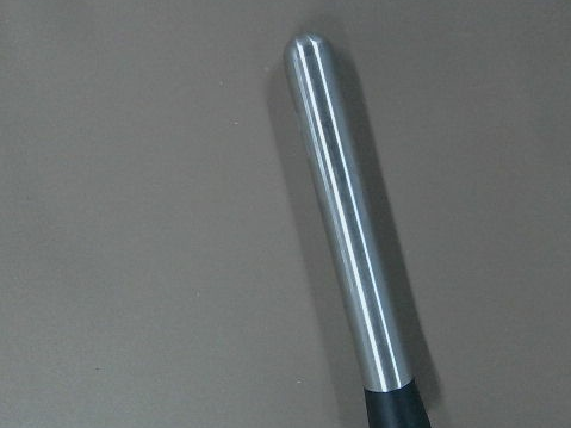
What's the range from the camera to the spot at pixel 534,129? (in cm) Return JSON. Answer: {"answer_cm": 28}
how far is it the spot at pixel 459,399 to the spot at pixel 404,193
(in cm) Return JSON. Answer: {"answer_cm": 11}
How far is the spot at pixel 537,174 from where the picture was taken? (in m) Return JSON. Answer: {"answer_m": 0.29}
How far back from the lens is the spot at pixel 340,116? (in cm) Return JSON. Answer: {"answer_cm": 26}
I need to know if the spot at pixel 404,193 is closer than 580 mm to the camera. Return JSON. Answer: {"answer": true}
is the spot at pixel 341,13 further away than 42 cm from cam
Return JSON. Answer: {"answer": false}
